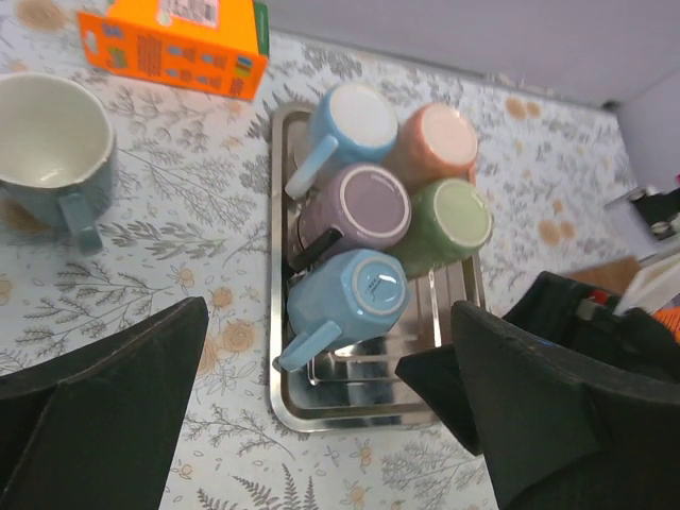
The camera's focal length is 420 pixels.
[request] State the distance between the gripper fingertips and the mug at pixel (57, 137). [mm] Roughly is fine. Tell me briefly.
[reply] Approximately 285 mm.
[request] How far is it from the fingertips to the orange box at pixel (202, 45), in mm? Roughly is fine. Tell me briefly.
[reply] The fingertips are 333 mm from the orange box at pixel (202, 45).
[request] Left of the end effector or right of it, where's the tray at pixel (347, 388)? Tell me briefly.
[reply] Easy: right.
[request] Along the approach direction, how far must the gripper still advance to reach the tray at pixel (347, 388), in mm? Roughly is fine. Tell me briefly.
[reply] Roughly 82 mm.
